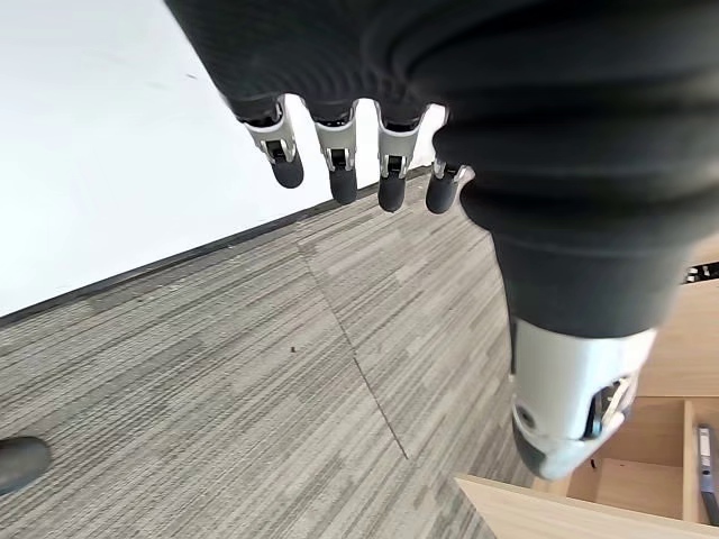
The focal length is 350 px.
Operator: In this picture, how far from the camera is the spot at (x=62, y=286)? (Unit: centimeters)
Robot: 47.9 centimeters
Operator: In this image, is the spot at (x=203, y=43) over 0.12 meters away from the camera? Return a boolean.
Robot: false
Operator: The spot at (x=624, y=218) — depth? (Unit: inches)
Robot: 2.0 inches
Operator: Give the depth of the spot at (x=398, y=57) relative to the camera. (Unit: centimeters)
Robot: 6.1 centimeters
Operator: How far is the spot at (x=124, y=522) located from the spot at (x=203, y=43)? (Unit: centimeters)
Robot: 65.3 centimeters
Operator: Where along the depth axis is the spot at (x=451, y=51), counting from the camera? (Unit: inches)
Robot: 2.2 inches
